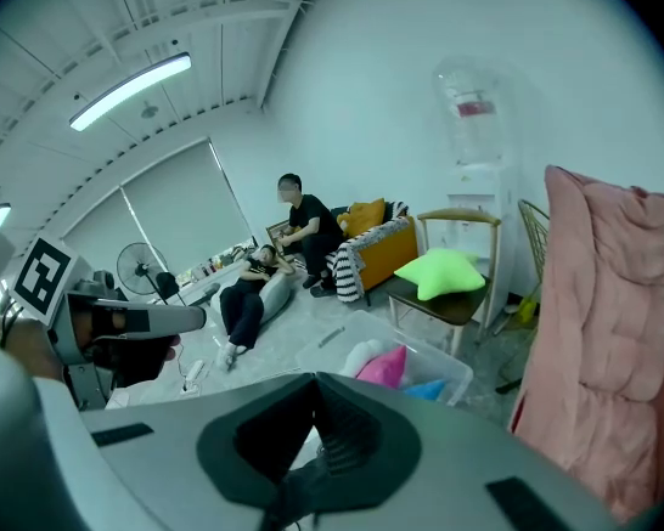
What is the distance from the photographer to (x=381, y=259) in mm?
1323

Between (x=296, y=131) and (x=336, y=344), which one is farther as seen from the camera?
(x=296, y=131)

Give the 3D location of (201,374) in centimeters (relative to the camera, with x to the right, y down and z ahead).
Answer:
(-111.5, 92.5, 118.0)

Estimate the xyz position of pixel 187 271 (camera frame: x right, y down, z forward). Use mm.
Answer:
(-2549, 57, 2711)

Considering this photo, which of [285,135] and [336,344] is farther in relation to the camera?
[285,135]

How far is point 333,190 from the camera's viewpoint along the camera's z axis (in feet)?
7.183

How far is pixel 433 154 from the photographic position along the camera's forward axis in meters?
1.018

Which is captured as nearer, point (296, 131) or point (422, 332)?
point (422, 332)

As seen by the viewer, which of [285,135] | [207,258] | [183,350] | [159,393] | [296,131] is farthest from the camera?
[207,258]

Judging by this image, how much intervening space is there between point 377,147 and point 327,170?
0.867 metres

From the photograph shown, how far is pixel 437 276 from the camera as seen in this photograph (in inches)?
24.27

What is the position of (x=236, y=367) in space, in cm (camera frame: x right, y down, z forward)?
(-73.9, 79.1, 118.6)

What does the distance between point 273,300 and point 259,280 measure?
1.338 ft

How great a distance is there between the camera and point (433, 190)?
45.13 inches

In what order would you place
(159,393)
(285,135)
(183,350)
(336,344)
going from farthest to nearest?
(285,135), (183,350), (159,393), (336,344)

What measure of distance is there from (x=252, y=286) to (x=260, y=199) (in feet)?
5.913

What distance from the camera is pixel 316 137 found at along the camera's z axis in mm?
1935

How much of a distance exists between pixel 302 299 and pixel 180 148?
3.122 metres

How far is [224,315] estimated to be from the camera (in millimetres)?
1409

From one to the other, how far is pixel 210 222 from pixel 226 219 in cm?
28.1

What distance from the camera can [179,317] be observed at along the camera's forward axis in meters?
0.129

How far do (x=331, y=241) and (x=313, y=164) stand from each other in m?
1.298

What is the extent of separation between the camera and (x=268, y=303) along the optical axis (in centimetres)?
163.3
